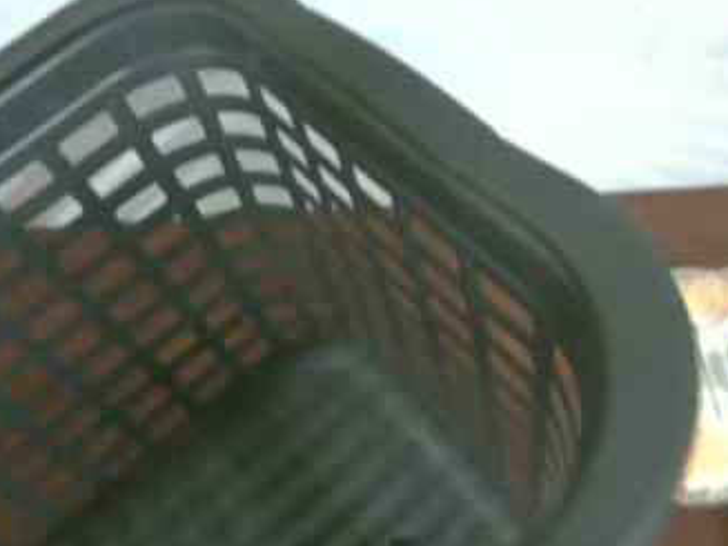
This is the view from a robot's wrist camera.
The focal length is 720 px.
whats closer to the camera the surface at (x=303, y=364) or the surface at (x=63, y=192) the surface at (x=63, y=192)
Depth-wise, which is further back, the surface at (x=602, y=137) or the surface at (x=67, y=195)? the surface at (x=602, y=137)
Please compute the straight-line distance between the surface at (x=105, y=159) and the surface at (x=303, y=364). Give it in cm. 19.8 centimetres
How far from the camera would you say the surface at (x=156, y=397) is? Give it in cm. 45.2 centimetres
